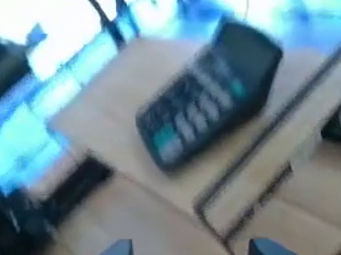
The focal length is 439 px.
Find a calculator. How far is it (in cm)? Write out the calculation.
Pixel: (212, 92)
Edge pixels: (154, 161), (267, 36)
Size in the image = √((267 - 154)² + (161 - 36)²) = 169 px
Actual size ≈ 14.4 cm
Distance from the camera = focal length × actual size / size in the image = 439 × 14.4 / 169 = 37.4 cm
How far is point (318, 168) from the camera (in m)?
0.50
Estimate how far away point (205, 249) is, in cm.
50.9
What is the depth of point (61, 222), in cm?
69.9
